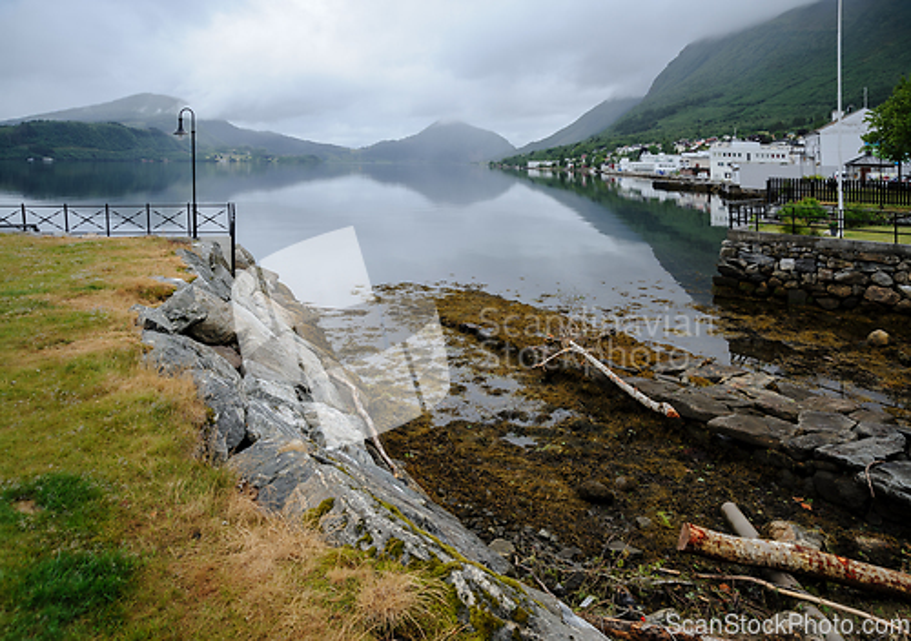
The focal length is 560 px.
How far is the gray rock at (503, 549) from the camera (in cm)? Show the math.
Endpoints: (492, 540), (513, 554)
Real size ≈ 32.0 cm
Size in the image = sqrt((513 - 492)^2 + (554 - 540)^2) = 25 px
Depth = focal length * real size / size in the image = 560 * 32.0 / 25 = 716.8 cm
